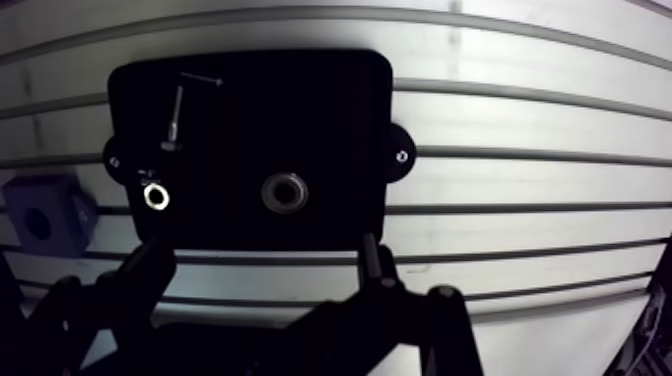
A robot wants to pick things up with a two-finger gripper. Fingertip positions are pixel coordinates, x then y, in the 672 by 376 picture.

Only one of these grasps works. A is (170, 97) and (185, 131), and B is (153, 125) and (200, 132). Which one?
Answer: B

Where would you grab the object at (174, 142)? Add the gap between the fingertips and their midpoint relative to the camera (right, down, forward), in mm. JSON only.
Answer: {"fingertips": [[160, 113], [195, 116]], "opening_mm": 27, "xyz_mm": [-110, -60, 253]}

